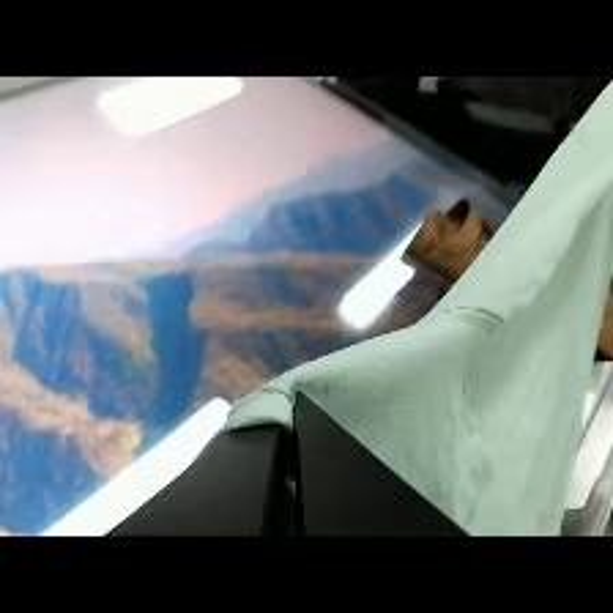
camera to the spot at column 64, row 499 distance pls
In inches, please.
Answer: Approximately 23.3in.
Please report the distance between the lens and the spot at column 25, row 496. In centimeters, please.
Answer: Approximately 58.5cm.
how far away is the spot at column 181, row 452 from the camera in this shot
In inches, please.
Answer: Approximately 25.7in.
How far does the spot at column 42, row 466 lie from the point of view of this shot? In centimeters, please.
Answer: Approximately 60.6cm.
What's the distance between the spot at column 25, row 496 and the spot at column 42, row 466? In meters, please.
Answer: Approximately 0.031m.
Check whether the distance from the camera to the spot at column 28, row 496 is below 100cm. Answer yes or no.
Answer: Yes.
